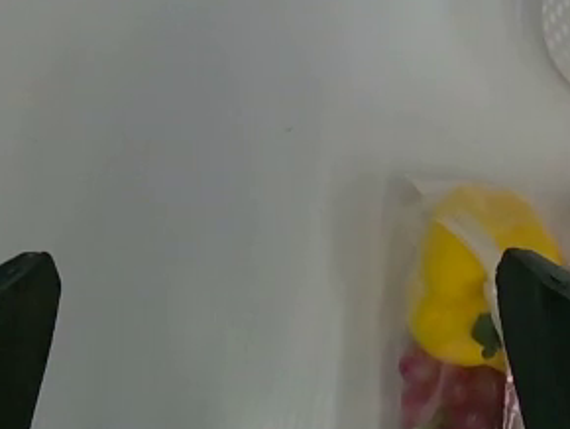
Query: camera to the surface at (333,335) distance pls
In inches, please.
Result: Close to 16.2in.
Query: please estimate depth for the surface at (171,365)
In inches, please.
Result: Somewhere near 15.6in.
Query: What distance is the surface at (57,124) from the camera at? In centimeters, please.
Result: Maybe 40.7cm.
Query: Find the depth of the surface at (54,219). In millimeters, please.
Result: Roughly 399mm from the viewpoint.
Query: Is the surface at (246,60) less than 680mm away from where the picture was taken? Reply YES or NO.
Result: YES
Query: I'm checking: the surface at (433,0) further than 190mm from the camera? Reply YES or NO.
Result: YES
